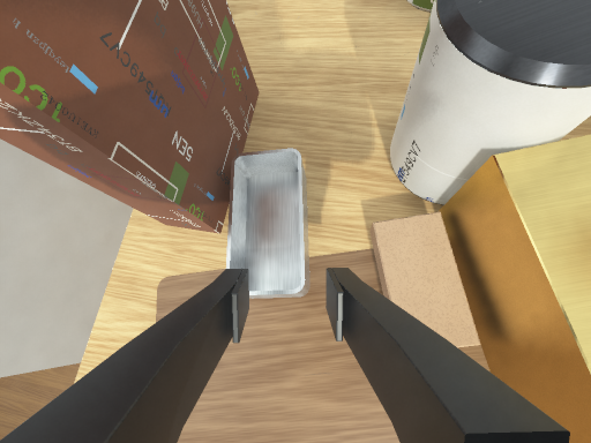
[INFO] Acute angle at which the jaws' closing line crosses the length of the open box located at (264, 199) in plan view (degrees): 90 degrees
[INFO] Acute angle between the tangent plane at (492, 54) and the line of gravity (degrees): 45 degrees
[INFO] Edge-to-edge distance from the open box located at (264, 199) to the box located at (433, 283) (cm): 4.0cm
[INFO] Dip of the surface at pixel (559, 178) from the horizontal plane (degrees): 0 degrees
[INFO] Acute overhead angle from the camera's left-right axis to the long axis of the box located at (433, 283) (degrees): 83 degrees
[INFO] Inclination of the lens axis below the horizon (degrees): 71 degrees
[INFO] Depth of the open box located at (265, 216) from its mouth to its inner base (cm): 2.7cm
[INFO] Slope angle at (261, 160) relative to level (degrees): 90 degrees
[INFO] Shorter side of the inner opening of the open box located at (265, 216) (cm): 4.0cm
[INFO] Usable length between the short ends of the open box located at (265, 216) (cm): 8.4cm
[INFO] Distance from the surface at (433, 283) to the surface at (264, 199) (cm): 11.8cm
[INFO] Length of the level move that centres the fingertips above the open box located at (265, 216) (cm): 4.7cm
